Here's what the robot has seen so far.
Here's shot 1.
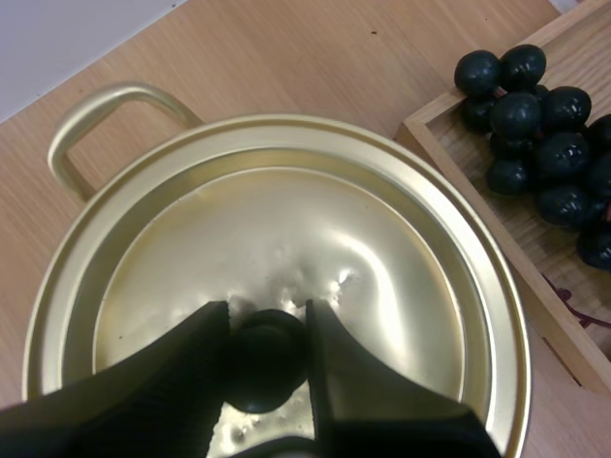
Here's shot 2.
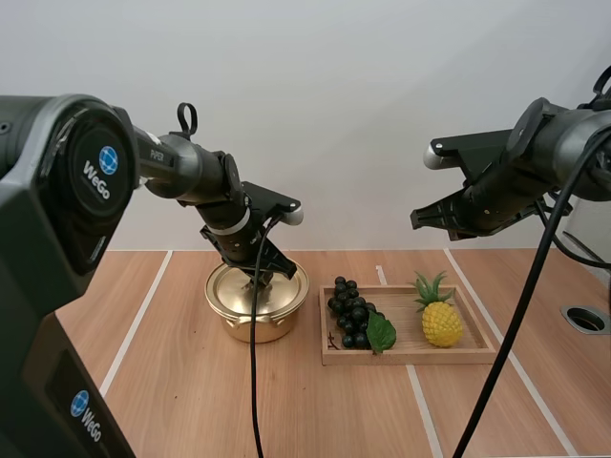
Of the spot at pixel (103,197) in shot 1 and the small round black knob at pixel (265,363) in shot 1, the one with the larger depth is the spot at pixel (103,197) in shot 1.
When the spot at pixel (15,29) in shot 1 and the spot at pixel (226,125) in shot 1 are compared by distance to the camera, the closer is the spot at pixel (226,125) in shot 1.
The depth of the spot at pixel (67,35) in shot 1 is 0.226 m.
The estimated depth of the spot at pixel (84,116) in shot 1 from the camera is 0.126 m.
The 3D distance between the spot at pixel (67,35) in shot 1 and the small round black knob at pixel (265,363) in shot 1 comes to 0.233 m.
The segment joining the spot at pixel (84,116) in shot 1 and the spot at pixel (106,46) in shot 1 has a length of 0.140 m.
